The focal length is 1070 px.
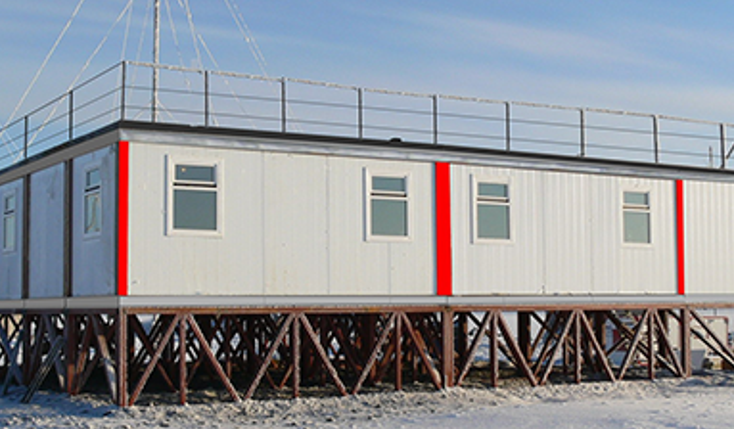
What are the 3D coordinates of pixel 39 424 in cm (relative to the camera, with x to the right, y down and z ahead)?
(-530, 340, 1726)

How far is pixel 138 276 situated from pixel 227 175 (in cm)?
256

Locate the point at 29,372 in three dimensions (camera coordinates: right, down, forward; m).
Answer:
(-7.37, 3.46, 23.28)

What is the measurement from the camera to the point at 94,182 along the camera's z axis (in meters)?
19.9

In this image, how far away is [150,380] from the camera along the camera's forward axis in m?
24.3

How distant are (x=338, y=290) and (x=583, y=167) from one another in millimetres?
7016

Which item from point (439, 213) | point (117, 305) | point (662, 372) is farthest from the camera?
point (662, 372)

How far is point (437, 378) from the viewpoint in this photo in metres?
22.1

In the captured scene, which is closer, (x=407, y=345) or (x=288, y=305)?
(x=288, y=305)

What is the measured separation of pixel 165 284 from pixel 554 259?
909cm

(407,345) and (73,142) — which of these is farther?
(407,345)

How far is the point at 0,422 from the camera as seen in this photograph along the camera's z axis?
1798 cm

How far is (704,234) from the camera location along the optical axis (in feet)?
87.2

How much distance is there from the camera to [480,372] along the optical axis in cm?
2682

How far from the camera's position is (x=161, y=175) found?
1933cm

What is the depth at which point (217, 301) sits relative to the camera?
19717 millimetres

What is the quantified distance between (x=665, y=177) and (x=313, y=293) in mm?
9964

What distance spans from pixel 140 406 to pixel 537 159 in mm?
10365

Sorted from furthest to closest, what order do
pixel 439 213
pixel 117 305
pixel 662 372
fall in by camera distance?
pixel 662 372 > pixel 439 213 > pixel 117 305

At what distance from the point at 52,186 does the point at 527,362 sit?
11.3 meters

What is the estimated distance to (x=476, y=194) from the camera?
23008mm

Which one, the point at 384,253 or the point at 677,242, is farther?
the point at 677,242

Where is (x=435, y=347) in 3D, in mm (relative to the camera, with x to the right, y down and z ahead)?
(1498, 2895, 23357)
